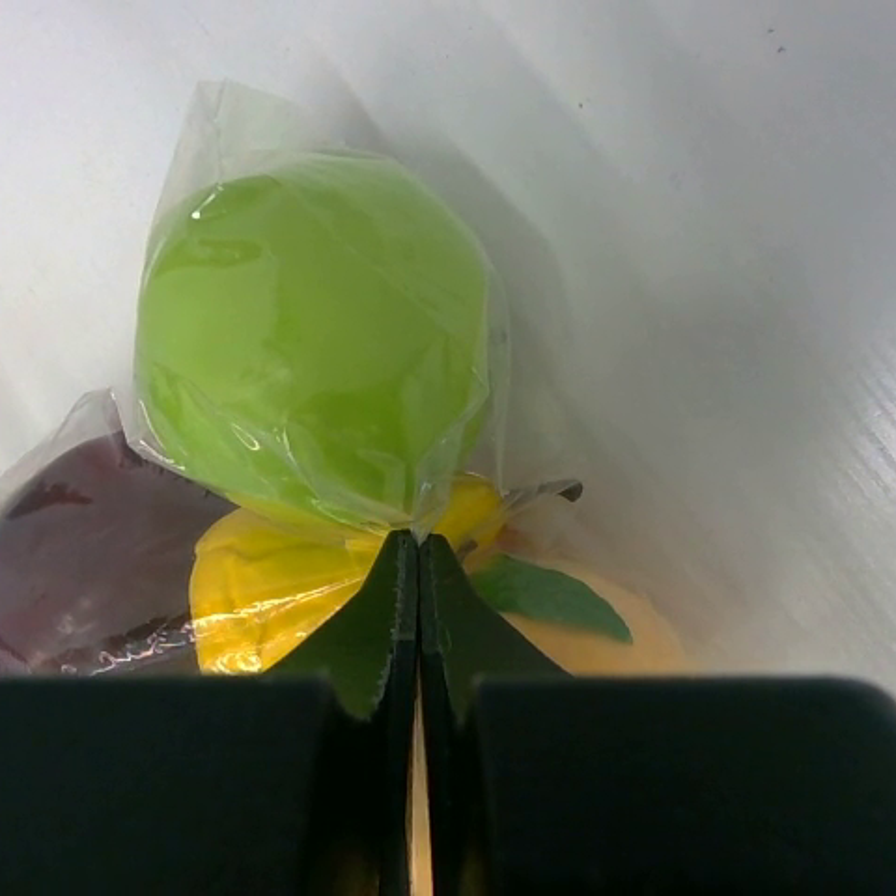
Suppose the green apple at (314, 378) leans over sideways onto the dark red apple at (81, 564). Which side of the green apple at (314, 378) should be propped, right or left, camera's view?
left
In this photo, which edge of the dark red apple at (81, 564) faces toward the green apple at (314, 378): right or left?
right
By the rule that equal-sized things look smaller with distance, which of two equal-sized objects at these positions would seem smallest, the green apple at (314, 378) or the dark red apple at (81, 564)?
the dark red apple
